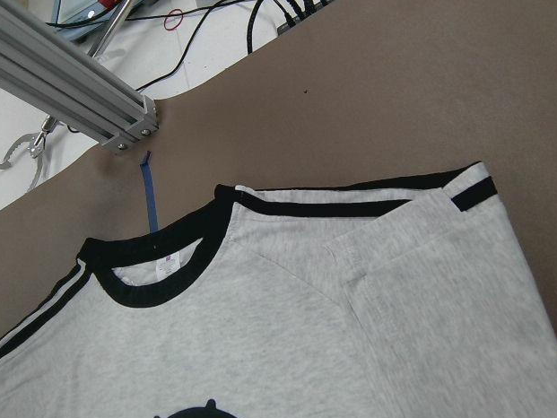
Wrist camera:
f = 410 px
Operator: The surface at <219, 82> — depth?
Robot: 42.9cm
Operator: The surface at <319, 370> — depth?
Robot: 29.0cm
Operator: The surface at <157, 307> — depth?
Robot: 37.0cm
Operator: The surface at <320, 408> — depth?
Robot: 28.2cm
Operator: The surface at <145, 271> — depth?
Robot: 39.0cm
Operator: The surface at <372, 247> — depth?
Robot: 30.1cm
